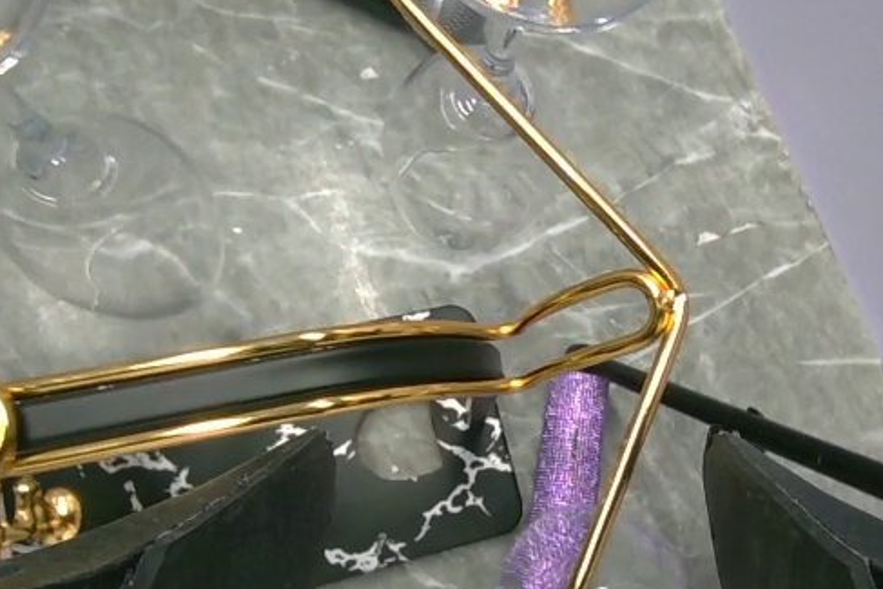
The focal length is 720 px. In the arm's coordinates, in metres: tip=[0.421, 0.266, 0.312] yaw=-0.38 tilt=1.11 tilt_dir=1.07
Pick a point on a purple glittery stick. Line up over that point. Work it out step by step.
Purple glittery stick: at (561, 459)
Going straight down, the gripper lands at: (432, 496)
Offset right in the image ≈ 0.074 m
Offset up in the image ≈ 0.022 m
Image right, in the arm's axes = (cos(yaw), sin(yaw)) = (cos(-0.38), sin(-0.38)) = (0.929, -0.371)
Image up, in the arm's axes = (-sin(yaw), cos(yaw)) = (0.371, 0.929)
Move = offset right × image right + offset up × image up = 0.074 × (0.929, -0.371) + 0.022 × (0.371, 0.929) = (0.077, -0.007) m
New position = tip + move = (0.421, 0.266) + (0.077, -0.007) = (0.498, 0.259) m
Length of the move = √(0.077² + (-0.007)²) = 0.077 m
Already lined up (within 0.02 m)? 0.077 ≥ 0.02, so no
